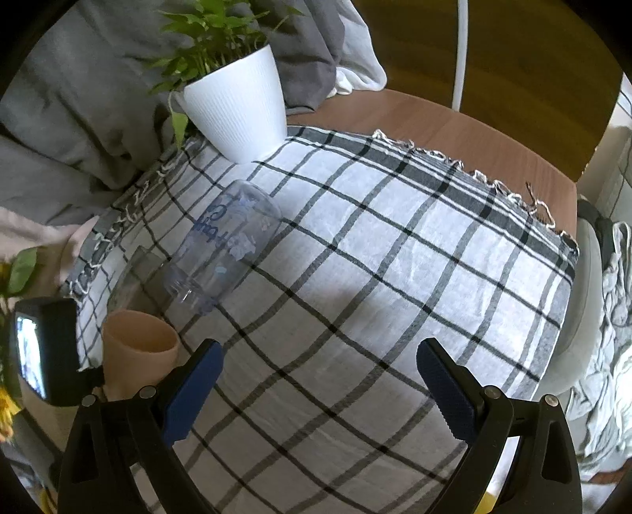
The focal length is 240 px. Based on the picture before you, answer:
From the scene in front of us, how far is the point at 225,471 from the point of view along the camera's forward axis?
0.524 ft

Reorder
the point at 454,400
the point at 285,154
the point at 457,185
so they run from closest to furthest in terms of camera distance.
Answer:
the point at 454,400
the point at 457,185
the point at 285,154

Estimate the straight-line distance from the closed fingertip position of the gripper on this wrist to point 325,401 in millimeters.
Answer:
83

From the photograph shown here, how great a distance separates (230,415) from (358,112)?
0.45 metres

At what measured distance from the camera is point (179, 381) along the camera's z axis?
0.236 feet

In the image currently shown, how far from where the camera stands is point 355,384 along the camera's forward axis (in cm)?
17.8

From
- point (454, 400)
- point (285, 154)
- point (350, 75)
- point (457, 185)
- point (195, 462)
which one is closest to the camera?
point (454, 400)

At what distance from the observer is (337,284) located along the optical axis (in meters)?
0.22

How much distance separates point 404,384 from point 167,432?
0.552 feet

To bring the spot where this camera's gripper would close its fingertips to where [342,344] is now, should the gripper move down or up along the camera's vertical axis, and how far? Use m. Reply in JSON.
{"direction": "down", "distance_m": 0.024}

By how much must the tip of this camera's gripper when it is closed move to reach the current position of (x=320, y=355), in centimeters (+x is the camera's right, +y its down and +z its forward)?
(0.0, 3.3, 6.5)

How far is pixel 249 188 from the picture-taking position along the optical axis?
0.20m

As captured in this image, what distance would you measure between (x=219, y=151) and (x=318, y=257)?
245mm

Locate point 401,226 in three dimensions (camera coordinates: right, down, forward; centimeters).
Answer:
(8.0, -4.4, 22.7)

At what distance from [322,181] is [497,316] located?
9.22 inches

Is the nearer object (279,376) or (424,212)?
(279,376)

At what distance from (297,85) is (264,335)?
0.39m

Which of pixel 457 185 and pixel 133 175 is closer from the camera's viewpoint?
pixel 457 185

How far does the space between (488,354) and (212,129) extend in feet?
1.28

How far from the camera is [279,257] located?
0.791ft

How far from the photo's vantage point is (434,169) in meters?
0.25

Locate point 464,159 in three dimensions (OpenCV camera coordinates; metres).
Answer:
(0.192, -0.149, 0.255)

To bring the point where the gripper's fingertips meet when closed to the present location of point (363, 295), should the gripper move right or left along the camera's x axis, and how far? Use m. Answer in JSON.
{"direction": "right", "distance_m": 0.037}

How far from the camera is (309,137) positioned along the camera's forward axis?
31.2 cm

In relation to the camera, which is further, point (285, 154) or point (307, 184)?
point (285, 154)

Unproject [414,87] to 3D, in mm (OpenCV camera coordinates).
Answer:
(173, -334, 323)

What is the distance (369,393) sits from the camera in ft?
0.57
